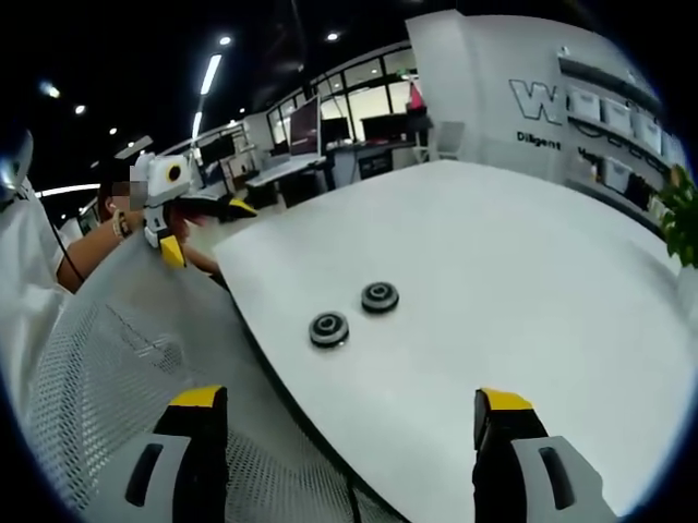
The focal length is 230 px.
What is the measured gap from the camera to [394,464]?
0.130m

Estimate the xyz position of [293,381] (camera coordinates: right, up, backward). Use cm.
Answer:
(-5.7, -10.5, -20.6)

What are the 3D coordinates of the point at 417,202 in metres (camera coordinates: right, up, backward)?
(0.161, 0.181, -0.532)

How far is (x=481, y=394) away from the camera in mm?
94

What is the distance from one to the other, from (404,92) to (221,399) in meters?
3.296

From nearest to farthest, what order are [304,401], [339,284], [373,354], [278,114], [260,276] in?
[304,401]
[373,354]
[339,284]
[260,276]
[278,114]

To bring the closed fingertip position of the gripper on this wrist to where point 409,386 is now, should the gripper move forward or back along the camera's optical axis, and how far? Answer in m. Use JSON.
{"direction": "forward", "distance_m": 0.060}

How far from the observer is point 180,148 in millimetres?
2750

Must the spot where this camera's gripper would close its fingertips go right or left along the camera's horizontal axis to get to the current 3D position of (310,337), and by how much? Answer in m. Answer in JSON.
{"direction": "left", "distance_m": 0.048}

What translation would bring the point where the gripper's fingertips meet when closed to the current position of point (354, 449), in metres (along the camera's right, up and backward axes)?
(-0.002, -0.076, -0.020)

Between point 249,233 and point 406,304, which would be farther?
point 249,233

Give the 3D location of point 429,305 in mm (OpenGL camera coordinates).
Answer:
(91, -35, -260)

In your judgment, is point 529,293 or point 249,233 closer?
point 529,293

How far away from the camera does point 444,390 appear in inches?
6.84

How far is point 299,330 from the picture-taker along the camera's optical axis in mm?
260

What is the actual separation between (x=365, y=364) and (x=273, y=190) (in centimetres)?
280.7

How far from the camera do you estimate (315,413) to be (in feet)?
0.579

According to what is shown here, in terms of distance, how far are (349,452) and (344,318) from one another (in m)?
0.136

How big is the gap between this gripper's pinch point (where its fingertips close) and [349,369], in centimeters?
9.0

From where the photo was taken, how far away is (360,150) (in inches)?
73.09

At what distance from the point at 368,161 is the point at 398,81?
1540 mm

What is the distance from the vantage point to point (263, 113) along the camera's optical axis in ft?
10.867

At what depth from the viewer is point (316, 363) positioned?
0.725 ft

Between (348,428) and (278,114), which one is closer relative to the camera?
(348,428)

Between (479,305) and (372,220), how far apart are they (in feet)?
0.970

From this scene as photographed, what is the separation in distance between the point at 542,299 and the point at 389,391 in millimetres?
232

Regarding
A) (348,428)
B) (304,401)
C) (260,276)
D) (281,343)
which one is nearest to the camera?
(348,428)
